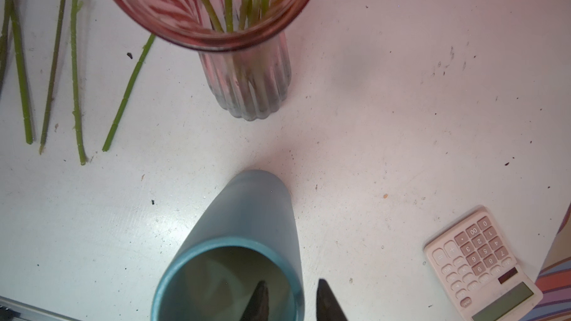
- depth of the calculator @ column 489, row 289
- Estimated at 12.9 inches.
- Please say whether the calculator lies to the right of the robot's hand. (Y/N)
- Y
